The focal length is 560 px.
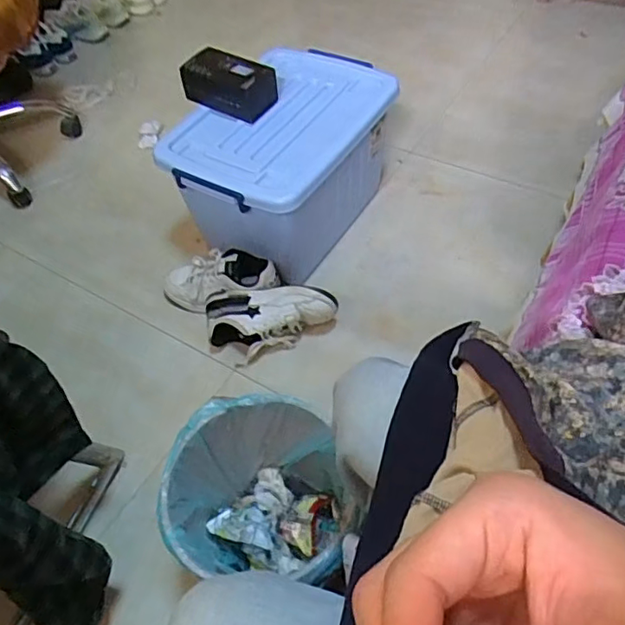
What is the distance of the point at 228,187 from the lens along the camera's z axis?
3.359 ft

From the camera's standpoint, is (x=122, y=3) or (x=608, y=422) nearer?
(x=608, y=422)

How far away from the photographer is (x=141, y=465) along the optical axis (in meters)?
1.034

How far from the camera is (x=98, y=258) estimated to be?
4.337 ft

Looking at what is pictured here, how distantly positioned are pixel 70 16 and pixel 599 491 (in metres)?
2.033

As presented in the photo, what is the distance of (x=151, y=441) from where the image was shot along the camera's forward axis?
3.484ft

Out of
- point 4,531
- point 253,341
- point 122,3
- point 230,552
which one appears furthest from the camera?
point 122,3

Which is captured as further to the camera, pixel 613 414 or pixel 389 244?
pixel 389 244

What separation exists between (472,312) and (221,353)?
546 millimetres

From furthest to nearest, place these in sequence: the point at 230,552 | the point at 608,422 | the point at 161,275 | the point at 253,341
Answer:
the point at 161,275 → the point at 253,341 → the point at 230,552 → the point at 608,422

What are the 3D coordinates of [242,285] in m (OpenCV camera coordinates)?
(-0.146, -0.057, 1.168)

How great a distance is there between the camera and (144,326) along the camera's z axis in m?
1.212

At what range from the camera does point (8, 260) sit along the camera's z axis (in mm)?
1330

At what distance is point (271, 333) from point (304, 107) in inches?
19.09

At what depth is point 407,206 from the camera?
54.84 inches

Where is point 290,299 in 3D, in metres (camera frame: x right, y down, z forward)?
(-0.044, -0.025, 1.103)

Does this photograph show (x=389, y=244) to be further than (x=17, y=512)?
Yes

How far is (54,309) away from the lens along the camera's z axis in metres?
1.264

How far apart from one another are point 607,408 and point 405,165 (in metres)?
1.112

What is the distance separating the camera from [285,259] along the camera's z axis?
1.194 meters

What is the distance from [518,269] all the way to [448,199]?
0.260 m

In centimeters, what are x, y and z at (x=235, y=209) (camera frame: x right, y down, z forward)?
(-14.8, -19.6, 106.6)

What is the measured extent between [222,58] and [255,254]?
397mm
